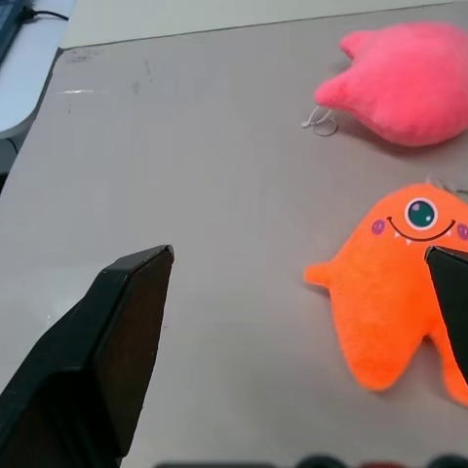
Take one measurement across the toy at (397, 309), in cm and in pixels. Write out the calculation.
Actual span ≈ 10.9 cm
Opposite edges: (381, 390), (422, 183)
Span in the image = √((422 - 381)² + (390 - 183)²) = 211 px
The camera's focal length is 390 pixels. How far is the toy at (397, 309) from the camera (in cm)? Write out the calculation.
Depth = focal length · actual span / span in the image = 390 · 10.9 / 211 = 20.1 cm
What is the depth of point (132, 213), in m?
0.277
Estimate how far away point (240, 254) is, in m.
0.248
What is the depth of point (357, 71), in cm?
24.5
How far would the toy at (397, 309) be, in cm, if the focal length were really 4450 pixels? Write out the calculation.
Depth = focal length · actual span / span in the image = 4450 · 10.9 / 211 = 229.9 cm
